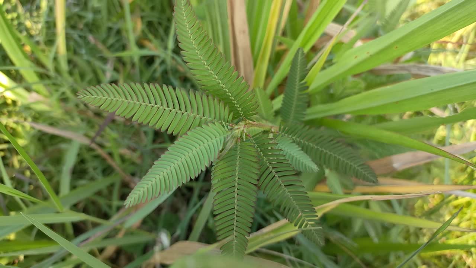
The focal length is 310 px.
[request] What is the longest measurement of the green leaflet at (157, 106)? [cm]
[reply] close to 5.2 centimeters
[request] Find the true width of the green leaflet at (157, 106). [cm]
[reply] It measures about 1.3 centimeters.
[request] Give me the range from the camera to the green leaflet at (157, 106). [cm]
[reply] Roughly 10.4 centimeters.
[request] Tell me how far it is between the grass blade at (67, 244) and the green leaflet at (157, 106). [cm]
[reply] Roughly 6.3 centimeters in a straight line.
